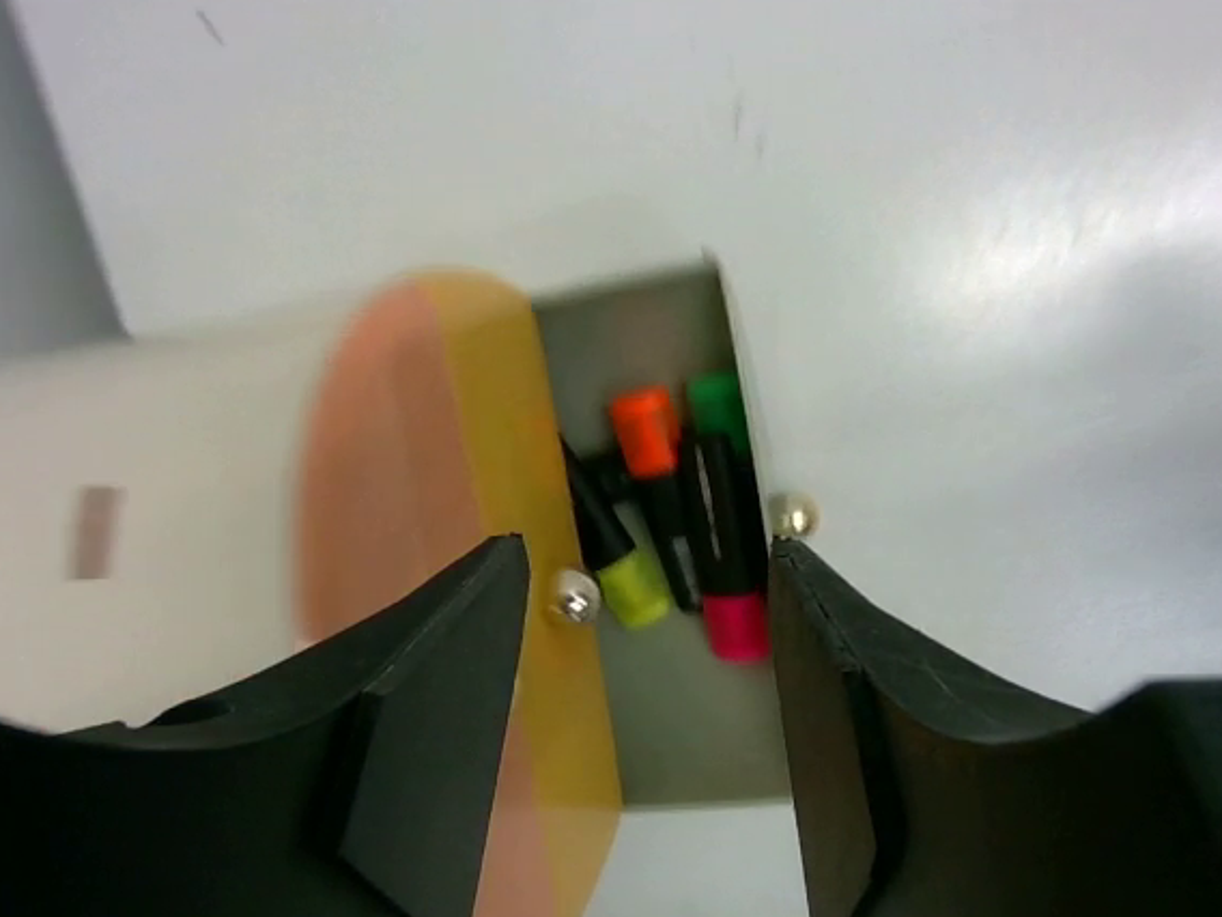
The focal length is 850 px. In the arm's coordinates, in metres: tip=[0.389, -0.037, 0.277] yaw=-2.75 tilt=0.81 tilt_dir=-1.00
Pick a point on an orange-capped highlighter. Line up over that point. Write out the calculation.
Orange-capped highlighter: pixel (642, 416)
Spot straight below the gripper: (751, 454)
Offset right in the picture: about -0.046 m
Offset up in the picture: about 0.017 m
Picture right, in the arm's axes = (cos(yaw), sin(yaw)) = (cos(-2.75), sin(-2.75)) = (-0.924, -0.382)
Picture up, in the arm's axes = (-sin(yaw), cos(yaw)) = (0.382, -0.924)
Move = offset right * picture right + offset up * picture up = -0.046 * (-0.924, -0.382) + 0.017 * (0.382, -0.924) = (0.049, 0.002) m
New position = tip + move = (0.389, -0.037) + (0.049, 0.002) = (0.438, -0.035) m
Length of the move = sqrt(0.049^2 + 0.002^2) = 0.049 m
Lined up before moving (within 0.02 m)? 0.049 >= 0.02, so no
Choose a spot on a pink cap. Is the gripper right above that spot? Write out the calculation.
Pink cap: pixel (739, 627)
Spot straight below the gripper: (751, 454)
Offset right in the picture: about -0.006 m
Offset up in the picture: about -0.075 m
Picture right, in the arm's axes = (cos(yaw), sin(yaw)) = (cos(-2.75), sin(-2.75)) = (-0.924, -0.382)
Picture up, in the arm's axes = (-sin(yaw), cos(yaw)) = (0.382, -0.924)
Move = offset right * picture right + offset up * picture up = -0.006 * (-0.924, -0.382) + (-0.075) * (0.382, -0.924) = (-0.023, 0.072) m
New position = tip + move = (0.389, -0.037) + (-0.023, 0.072) = (0.366, 0.035) m
Length of the move = sqrt((-0.023)^2 + 0.072^2) = 0.076 m
Lined up (within 0.02 m)? 0.076 >= 0.02, so no
